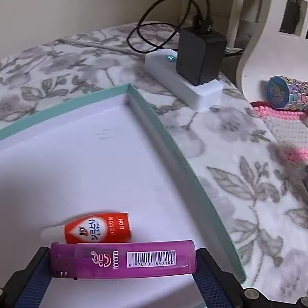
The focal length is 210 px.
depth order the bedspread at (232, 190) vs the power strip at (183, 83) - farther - The power strip.
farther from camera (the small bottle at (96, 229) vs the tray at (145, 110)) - The tray.
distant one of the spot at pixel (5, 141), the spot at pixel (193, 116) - The spot at pixel (193, 116).
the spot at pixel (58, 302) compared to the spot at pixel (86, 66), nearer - The spot at pixel (58, 302).
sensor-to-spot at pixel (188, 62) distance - 23.5cm.
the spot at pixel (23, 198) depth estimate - 17.8cm.
